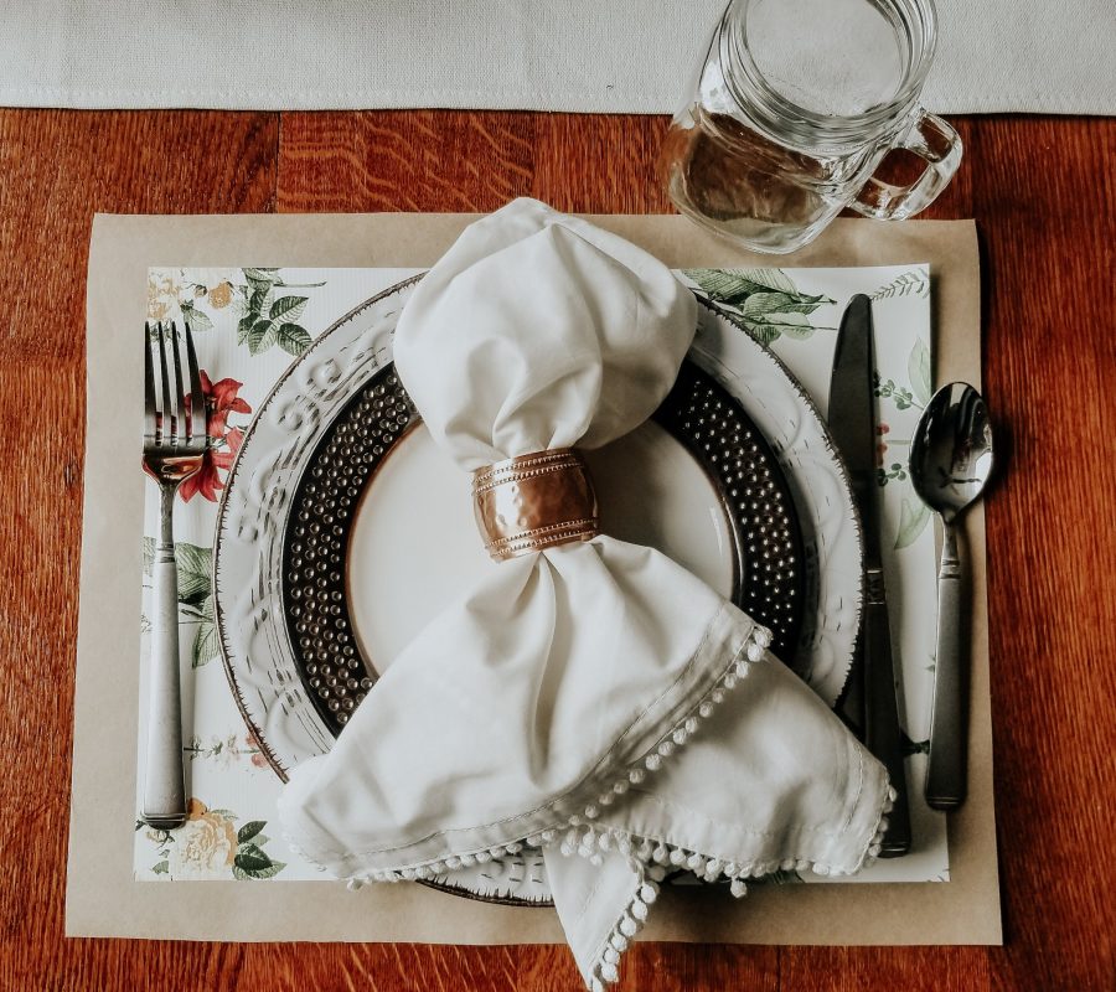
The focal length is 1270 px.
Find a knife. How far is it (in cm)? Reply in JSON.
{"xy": [868, 492], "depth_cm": 53.1}
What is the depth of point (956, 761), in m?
0.528
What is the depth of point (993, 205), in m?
0.560
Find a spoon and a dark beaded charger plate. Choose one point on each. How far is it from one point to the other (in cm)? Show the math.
Spoon: pixel (951, 494), depth ≈ 53.7 cm
Dark beaded charger plate: pixel (392, 424), depth ≈ 51.6 cm
Difference in the image plane ≈ 23.5 cm
Depth difference = 53.7 - 51.6 = 2.1 cm
Straight-line distance = √(difference in the image plane² + depth difference²) = √(23.5² + 2.1²) = 23.6 cm
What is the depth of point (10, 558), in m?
0.548
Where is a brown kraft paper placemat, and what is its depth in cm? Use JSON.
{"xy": [423, 905], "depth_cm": 53.6}
